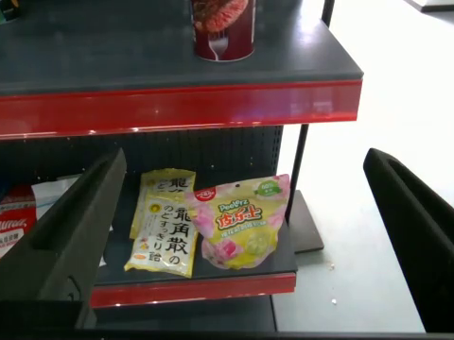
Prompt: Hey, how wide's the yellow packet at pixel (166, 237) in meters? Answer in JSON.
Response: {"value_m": 0.117}

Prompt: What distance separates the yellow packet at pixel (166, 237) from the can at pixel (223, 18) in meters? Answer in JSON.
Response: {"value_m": 0.465}

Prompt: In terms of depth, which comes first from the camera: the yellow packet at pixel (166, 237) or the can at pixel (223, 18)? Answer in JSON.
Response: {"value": "can"}

